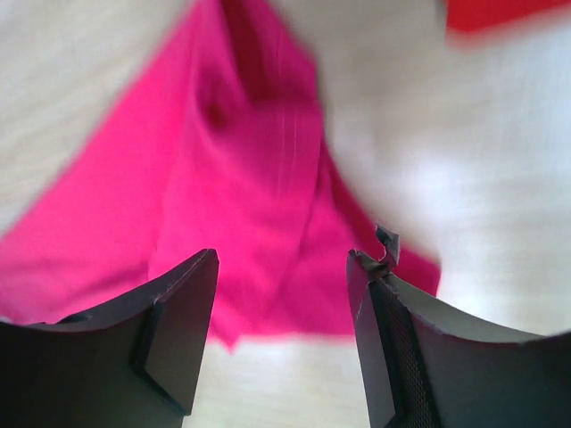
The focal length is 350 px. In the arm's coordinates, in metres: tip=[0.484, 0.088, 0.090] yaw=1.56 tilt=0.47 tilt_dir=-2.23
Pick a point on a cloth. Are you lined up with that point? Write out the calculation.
Cloth: at (209, 156)
Where the gripper would land: (326, 184)
Offset right in the picture ≈ -0.073 m
Offset up in the picture ≈ 0.007 m
Picture right, in the arm's axes = (cos(yaw), sin(yaw)) = (cos(1.56), sin(1.56)) = (0.011, 1.000)
Picture up, in the arm's axes = (-sin(yaw), cos(yaw)) = (-1.000, 0.011)
Move = offset right × picture right + offset up × picture up = -0.073 × (0.011, 1.000) + 0.007 × (-1.000, 0.011) = (-0.008, -0.073) m
New position = tip + move = (0.484, 0.088) + (-0.008, -0.073) = (0.476, 0.015) m
Distance to move = √((-0.008)² + (-0.073)²) = 0.073 m
Lined up (within 0.02 m)? 0.073 ≥ 0.02, so no
